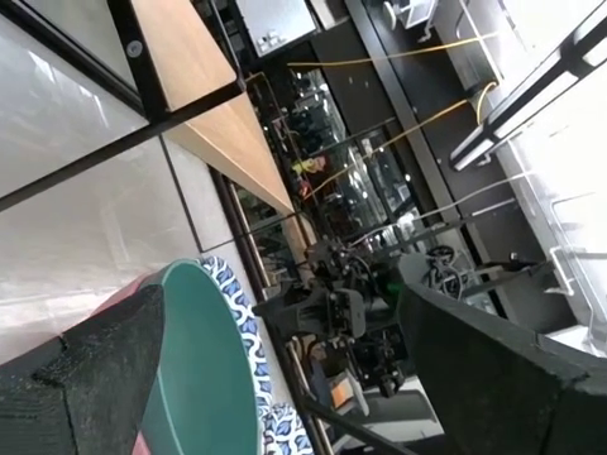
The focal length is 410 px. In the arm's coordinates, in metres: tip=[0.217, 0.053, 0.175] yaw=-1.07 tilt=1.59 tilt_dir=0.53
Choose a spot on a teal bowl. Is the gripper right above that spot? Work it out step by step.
Teal bowl: pixel (215, 360)
Where the gripper would land: left of the image
Offset right in the image ≈ 0.103 m
Offset up in the image ≈ 0.153 m
Image right, in the arm's axes = (cos(yaw), sin(yaw)) = (cos(-1.07), sin(-1.07)) = (0.480, -0.877)
Image up, in the arm's axes = (-sin(yaw), cos(yaw)) = (0.877, 0.480)
Move = offset right · image right + offset up · image up = 0.103 · (0.480, -0.877) + 0.153 · (0.877, 0.480) = (0.184, -0.017) m
Goal = tip + move = (0.217, 0.053) + (0.184, -0.017) = (0.401, 0.036) m
Distance to move = √(0.184² + (-0.017)²) = 0.185 m
Lined up (within 0.02 m)? 0.185 ≥ 0.02, so no
